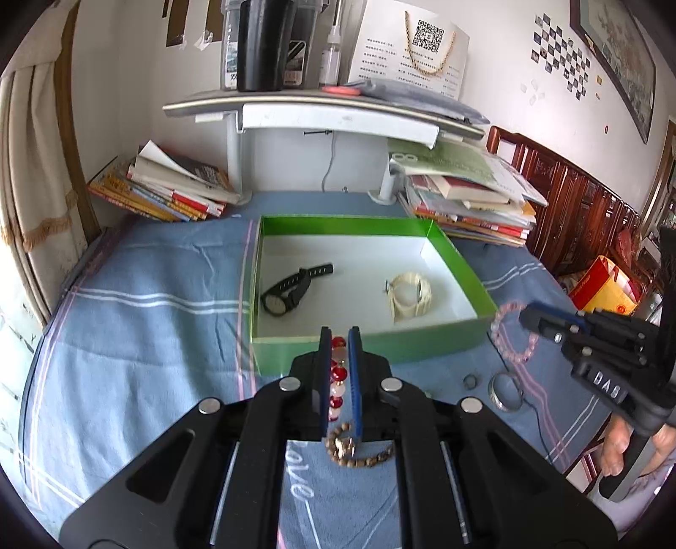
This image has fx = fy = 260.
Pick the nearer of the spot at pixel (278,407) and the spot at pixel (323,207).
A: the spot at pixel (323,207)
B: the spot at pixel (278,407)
B
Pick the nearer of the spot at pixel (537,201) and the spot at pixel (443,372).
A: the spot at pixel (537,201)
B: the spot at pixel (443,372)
B
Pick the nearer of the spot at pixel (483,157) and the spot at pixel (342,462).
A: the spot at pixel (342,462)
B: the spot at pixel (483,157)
A
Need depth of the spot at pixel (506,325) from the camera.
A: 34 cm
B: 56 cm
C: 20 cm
A
